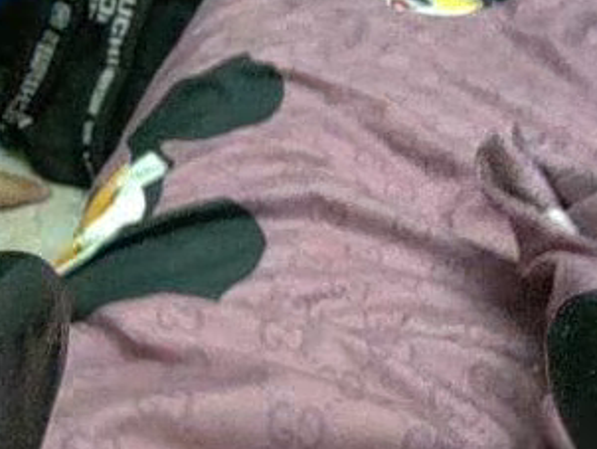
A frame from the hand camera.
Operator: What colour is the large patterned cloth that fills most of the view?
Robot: Dusty pink or mauve
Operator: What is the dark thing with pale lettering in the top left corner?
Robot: It looks like a piece of black fabric or a bag with pale printed letters.
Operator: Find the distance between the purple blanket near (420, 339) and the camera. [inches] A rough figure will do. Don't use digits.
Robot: eleven inches
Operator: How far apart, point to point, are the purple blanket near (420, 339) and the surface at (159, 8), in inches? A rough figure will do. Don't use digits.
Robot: thirty-two inches
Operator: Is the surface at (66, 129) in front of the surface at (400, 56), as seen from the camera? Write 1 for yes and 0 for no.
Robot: 0
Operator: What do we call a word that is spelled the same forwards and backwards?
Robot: A word spelled the same in both directions is called a palindrome.
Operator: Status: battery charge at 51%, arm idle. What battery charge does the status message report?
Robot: 51%
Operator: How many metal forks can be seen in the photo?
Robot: None
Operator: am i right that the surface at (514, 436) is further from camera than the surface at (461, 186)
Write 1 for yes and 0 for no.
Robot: 0
